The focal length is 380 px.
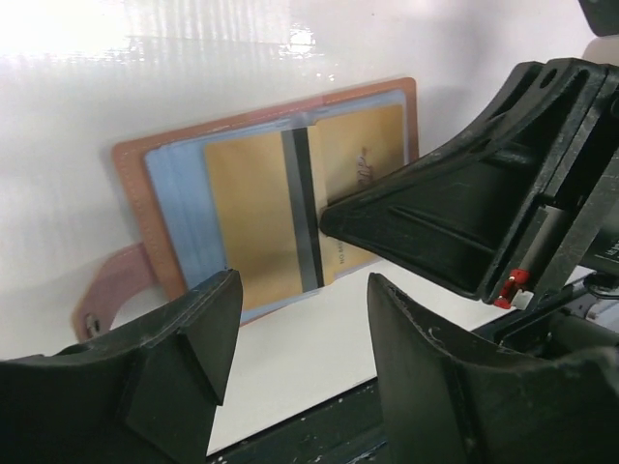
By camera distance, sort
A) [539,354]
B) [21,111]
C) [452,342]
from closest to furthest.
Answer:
[452,342] → [21,111] → [539,354]

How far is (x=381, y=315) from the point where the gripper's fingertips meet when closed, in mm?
43

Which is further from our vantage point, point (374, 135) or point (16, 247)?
point (374, 135)

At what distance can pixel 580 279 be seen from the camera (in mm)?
415

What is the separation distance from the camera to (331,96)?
190 millimetres

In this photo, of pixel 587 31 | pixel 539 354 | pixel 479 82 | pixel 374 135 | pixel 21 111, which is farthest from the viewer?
pixel 539 354

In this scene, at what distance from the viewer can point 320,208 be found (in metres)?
0.20

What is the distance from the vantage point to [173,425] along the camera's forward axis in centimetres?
8.3

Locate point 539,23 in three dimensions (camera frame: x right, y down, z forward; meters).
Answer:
(0.154, -0.145, 0.256)

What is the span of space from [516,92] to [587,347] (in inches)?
11.96

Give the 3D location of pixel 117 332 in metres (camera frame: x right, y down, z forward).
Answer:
(-0.045, 0.022, 0.085)

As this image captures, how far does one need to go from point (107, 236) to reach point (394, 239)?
4.95 inches

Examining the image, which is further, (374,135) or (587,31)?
(587,31)

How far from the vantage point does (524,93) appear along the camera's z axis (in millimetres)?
164

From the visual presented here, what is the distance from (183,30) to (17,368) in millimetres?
144

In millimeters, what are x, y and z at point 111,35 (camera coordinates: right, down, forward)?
(-74, -74, 137)

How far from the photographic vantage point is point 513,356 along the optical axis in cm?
7.1

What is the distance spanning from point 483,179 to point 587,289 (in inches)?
14.60

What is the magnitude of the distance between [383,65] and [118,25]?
127mm

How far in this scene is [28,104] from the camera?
13.1 cm

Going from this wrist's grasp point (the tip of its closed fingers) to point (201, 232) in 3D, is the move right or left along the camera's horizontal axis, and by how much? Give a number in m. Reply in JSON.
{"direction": "left", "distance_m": 0.046}

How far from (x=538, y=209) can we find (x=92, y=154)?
0.17 metres

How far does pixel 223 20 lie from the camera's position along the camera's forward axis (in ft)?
0.51

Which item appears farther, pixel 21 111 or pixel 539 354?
pixel 539 354

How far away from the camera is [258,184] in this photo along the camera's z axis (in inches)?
6.98

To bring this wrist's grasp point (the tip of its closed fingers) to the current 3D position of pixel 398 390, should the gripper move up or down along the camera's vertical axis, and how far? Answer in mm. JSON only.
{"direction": "down", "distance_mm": 22}

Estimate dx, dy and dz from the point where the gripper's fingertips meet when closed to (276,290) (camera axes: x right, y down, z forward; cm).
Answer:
(-1.5, 1.3, 5.0)
